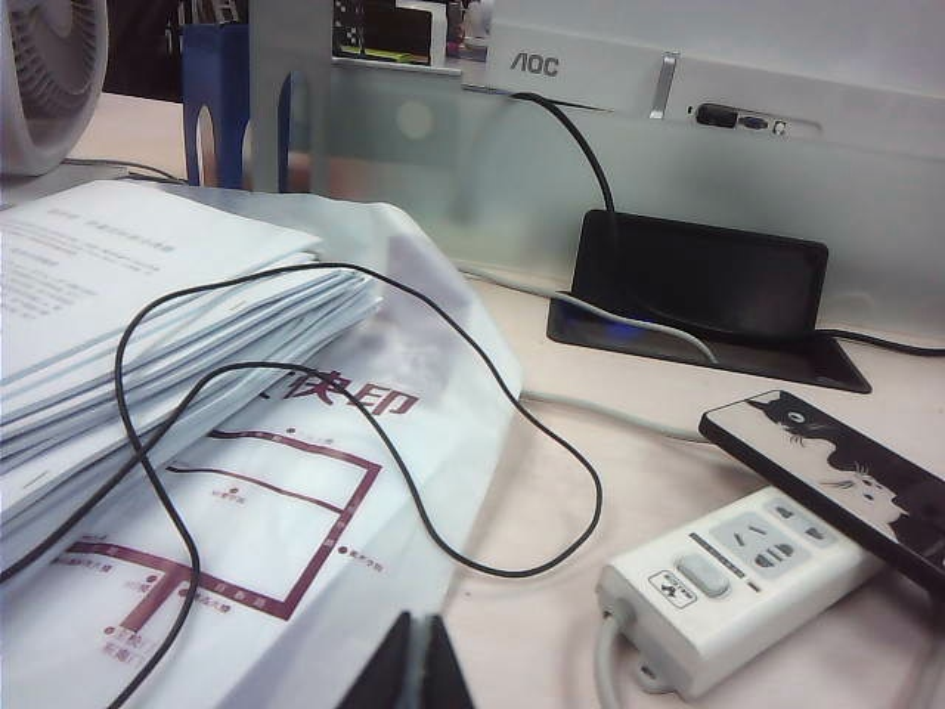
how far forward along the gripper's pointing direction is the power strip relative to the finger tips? It's 0.145m.
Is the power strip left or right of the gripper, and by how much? Approximately 0.122m to the right.
